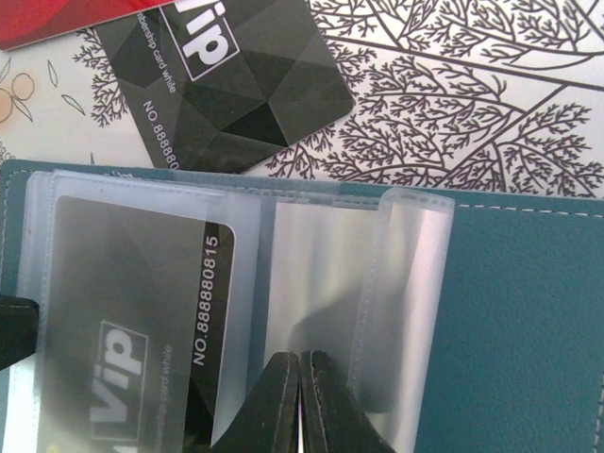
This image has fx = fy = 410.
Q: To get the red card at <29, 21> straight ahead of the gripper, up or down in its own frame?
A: up
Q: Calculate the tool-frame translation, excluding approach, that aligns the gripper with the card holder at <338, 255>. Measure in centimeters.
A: 0.7 cm to the right and 2.9 cm up
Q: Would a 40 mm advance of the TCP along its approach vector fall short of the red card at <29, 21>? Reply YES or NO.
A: YES
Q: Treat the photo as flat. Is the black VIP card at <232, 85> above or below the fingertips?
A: above
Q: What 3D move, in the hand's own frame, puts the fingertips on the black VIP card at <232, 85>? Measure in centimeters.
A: 1.9 cm to the left, 6.1 cm up and 3.6 cm forward
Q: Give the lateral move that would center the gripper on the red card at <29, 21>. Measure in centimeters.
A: 8.2 cm to the left
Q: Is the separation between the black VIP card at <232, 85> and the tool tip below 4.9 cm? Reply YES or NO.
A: NO
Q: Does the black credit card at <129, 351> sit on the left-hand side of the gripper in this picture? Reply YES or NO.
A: YES
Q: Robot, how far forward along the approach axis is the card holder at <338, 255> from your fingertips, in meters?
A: 0.005 m
